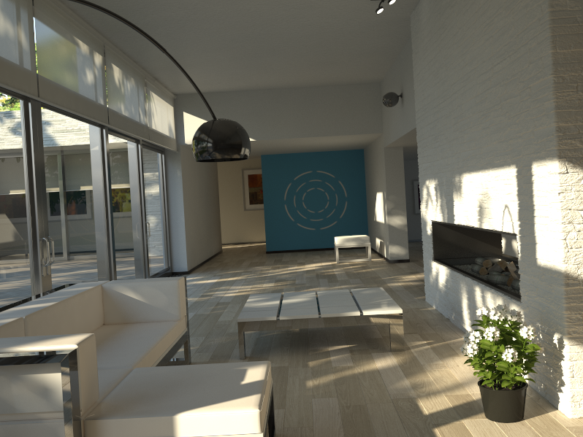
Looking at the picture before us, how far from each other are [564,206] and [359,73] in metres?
7.08

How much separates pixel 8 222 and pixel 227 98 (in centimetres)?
659

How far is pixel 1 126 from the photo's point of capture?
467cm

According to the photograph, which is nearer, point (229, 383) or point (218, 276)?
point (229, 383)

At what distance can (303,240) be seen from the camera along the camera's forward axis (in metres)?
14.4

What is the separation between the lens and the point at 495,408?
3212 millimetres

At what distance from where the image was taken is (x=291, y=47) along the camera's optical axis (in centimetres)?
796

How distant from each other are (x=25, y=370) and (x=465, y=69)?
12.0 feet

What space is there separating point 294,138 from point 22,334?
26.4 feet

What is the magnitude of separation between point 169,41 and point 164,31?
1.44ft

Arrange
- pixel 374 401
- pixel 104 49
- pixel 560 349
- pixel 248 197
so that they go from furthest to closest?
pixel 248 197, pixel 104 49, pixel 374 401, pixel 560 349

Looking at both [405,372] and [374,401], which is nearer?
[374,401]

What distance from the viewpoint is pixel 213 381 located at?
9.52 feet

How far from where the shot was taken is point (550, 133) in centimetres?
324

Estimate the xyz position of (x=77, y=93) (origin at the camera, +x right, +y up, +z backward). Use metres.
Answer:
(-2.02, 1.18, -6.12)

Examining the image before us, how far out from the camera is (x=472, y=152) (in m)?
4.75

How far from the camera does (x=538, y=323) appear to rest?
142 inches

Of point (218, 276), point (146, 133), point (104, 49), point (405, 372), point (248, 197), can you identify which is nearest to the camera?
point (405, 372)

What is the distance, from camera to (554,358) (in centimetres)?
337

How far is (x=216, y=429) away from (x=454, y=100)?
3612 millimetres

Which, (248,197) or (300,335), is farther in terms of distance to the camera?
(248,197)

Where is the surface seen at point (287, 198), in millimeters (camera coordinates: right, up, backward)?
(-89, 439, -14360)

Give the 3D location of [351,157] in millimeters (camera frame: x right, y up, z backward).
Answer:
(1333, 1342, -14305)
